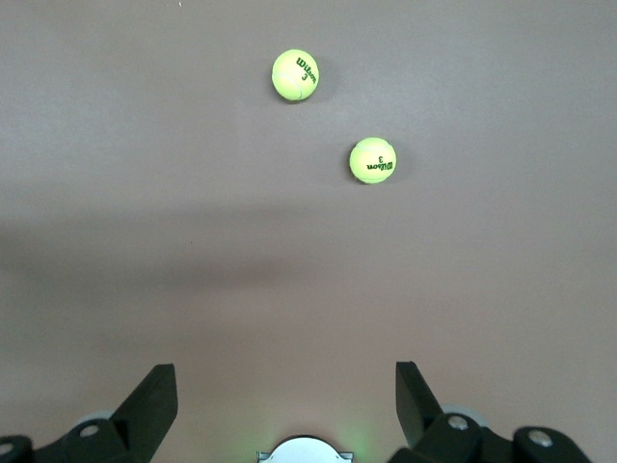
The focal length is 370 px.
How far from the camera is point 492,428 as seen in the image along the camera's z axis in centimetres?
70.4

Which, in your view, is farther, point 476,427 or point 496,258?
point 496,258

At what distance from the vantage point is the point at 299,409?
703 mm

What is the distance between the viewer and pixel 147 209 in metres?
0.622

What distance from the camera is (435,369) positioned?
67.8 centimetres

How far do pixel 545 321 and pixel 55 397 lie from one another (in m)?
0.919

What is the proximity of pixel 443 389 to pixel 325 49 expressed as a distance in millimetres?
622

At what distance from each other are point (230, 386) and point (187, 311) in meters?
0.167

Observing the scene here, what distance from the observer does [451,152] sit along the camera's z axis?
592mm

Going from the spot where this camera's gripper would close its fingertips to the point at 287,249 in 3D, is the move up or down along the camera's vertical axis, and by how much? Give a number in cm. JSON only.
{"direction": "up", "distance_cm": 3.2}

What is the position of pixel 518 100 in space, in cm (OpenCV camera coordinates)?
(32.1, -20.4, 57.2)

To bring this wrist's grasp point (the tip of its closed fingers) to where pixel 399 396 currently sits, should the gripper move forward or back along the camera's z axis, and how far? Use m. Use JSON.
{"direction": "back", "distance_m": 0.022}

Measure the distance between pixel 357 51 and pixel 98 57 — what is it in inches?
15.62

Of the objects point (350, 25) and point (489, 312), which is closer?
point (350, 25)

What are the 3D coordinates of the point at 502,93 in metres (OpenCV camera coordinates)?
(0.296, -0.215, 0.570)

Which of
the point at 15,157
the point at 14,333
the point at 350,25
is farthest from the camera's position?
the point at 14,333

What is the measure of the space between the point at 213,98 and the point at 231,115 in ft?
0.122

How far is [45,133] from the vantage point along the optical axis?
0.596m

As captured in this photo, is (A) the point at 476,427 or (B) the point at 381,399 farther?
(B) the point at 381,399

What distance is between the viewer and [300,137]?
0.592 m

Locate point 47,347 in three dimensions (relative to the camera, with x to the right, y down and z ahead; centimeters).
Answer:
(-48.7, 21.2, 68.4)

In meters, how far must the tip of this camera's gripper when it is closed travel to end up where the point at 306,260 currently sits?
0.473

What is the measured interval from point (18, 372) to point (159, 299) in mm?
320

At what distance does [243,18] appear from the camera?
0.553 metres

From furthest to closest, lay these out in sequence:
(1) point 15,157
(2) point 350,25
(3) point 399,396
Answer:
(1) point 15,157 > (2) point 350,25 > (3) point 399,396

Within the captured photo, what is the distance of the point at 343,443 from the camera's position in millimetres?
718

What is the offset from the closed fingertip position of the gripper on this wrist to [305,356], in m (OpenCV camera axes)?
(0.001, 0.164, 0.513)
